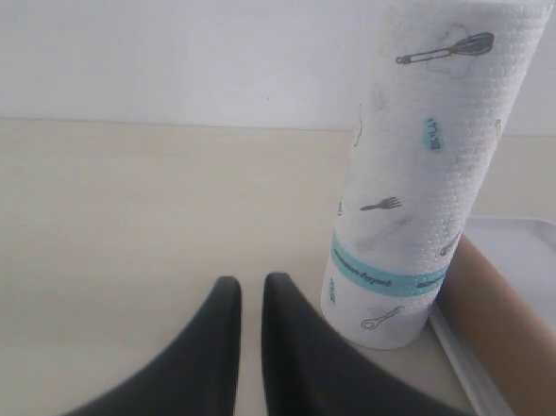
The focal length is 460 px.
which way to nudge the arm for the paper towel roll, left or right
Right

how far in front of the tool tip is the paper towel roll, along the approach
Around 150 millimeters

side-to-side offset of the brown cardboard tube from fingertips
165 millimeters to the right

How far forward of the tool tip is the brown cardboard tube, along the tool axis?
Around 162 millimeters

